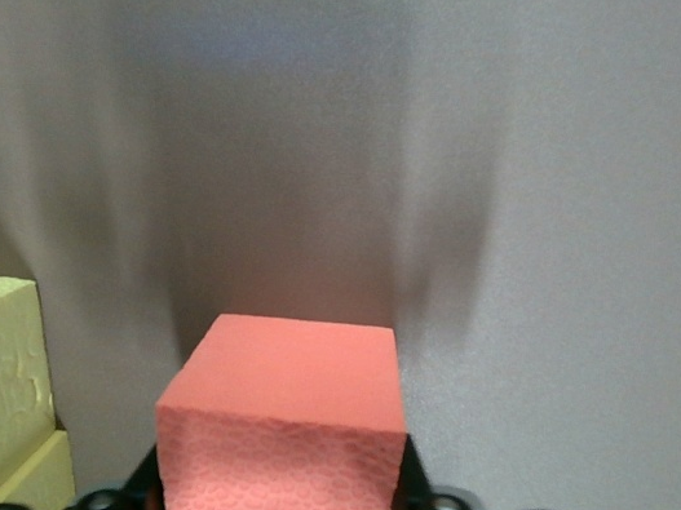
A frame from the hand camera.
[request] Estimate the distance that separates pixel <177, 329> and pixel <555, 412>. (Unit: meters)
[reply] 0.135
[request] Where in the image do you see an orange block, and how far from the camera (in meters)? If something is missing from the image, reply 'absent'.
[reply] <283, 418>, 0.114 m
